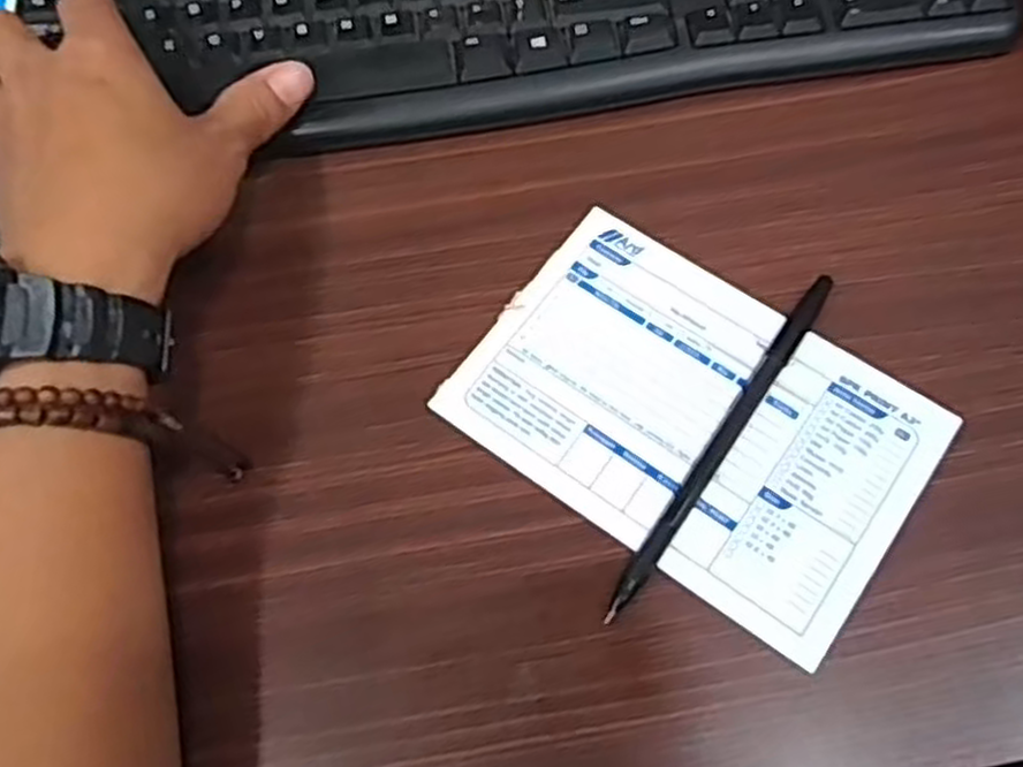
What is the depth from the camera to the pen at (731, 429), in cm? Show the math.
Edge pixels: (828, 277), (604, 622)
Actual span across the line of sight ≈ 14.8 cm
Span in pixels = √((828 - 604)² + (622 - 277)²) = 411 px
Focal length ≈ 890 px
Distance from the camera = focal length × actual span / span in pixels = 890 × 14.8 / 411 = 32.0 cm
